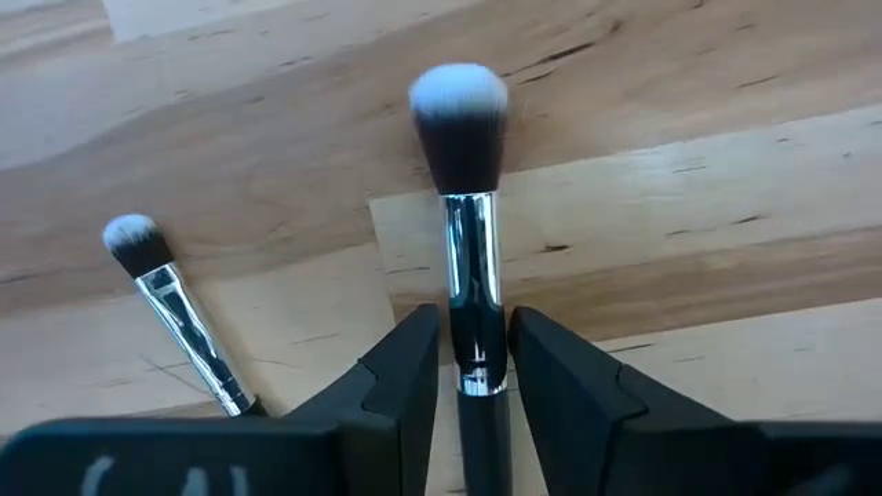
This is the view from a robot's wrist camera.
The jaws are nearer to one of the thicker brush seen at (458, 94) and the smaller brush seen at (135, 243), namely the thicker brush.
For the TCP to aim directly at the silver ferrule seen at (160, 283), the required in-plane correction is 7.5 cm to the left and 1.4 cm up.
